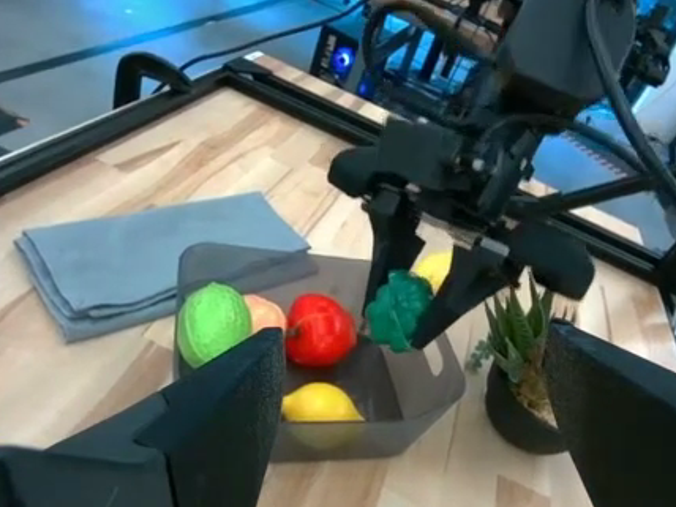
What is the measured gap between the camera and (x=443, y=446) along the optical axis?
1.333 feet

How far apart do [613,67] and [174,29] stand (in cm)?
344.8

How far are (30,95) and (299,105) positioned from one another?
190.9cm

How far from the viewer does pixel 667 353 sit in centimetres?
61.2

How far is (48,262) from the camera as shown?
408mm

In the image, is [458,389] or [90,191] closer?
[458,389]

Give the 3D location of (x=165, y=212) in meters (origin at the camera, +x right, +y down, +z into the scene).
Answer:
(-0.166, -0.039, 0.501)

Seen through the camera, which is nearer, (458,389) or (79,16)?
(458,389)

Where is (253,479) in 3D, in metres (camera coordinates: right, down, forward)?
(-0.014, 0.038, 0.086)

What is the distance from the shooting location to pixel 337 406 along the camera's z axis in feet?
1.156

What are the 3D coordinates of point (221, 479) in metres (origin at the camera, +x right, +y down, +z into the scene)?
(-0.017, 0.032, 0.074)

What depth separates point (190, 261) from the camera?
372mm

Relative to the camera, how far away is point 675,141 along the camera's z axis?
3947mm

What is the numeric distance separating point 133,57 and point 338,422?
573 mm

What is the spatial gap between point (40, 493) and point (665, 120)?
490.5cm

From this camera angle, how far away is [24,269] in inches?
16.34

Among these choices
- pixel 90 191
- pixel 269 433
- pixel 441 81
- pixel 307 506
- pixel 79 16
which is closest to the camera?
pixel 269 433

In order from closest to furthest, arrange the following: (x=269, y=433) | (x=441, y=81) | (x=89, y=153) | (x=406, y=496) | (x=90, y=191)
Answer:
(x=269, y=433) < (x=406, y=496) < (x=90, y=191) < (x=89, y=153) < (x=441, y=81)

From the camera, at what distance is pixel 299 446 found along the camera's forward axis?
0.341 meters

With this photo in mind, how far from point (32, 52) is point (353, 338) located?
270.1 centimetres

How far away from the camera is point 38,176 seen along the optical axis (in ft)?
1.654

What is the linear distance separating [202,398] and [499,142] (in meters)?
0.268

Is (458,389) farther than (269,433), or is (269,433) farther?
(458,389)
